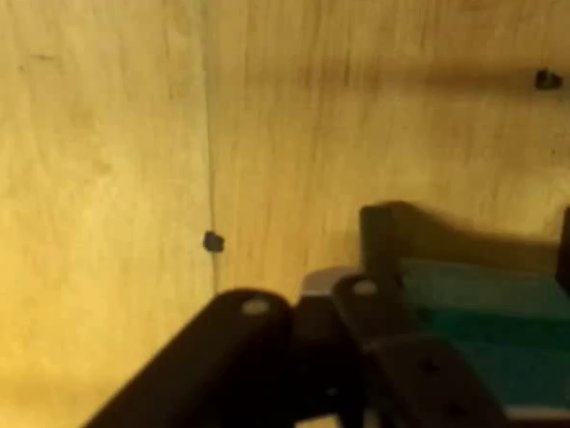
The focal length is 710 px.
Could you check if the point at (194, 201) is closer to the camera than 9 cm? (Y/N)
N.
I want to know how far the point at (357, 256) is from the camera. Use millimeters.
It's 176 mm away.
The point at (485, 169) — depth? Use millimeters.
Roughly 164 mm.
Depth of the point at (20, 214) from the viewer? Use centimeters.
About 19.2 cm from the camera.
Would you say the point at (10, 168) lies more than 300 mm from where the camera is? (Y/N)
N.
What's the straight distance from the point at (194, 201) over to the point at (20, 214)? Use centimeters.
Close to 4.7 cm.
